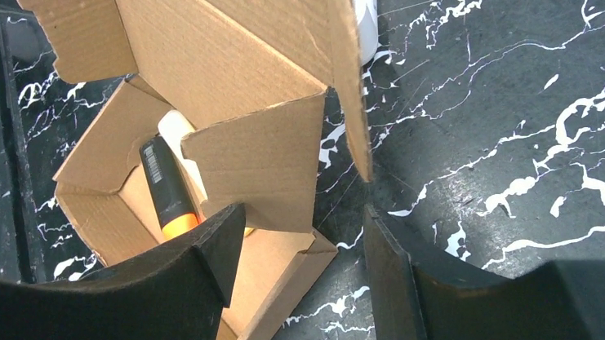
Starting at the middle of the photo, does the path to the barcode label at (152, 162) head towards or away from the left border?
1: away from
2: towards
2
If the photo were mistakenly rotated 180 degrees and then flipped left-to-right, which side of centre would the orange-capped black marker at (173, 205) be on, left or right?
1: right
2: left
2
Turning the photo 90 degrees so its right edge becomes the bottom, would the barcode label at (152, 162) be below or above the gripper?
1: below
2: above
2
